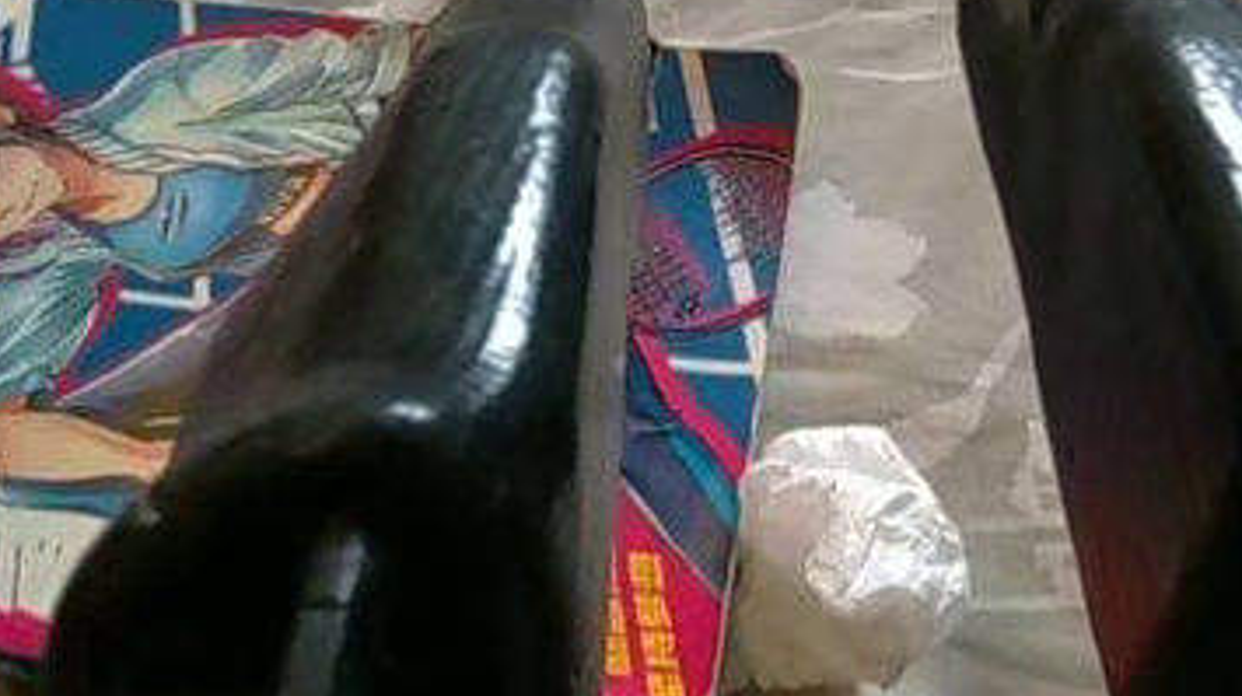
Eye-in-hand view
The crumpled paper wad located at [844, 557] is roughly 4.1 cm across.
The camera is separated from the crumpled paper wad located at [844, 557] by 22.6 cm.
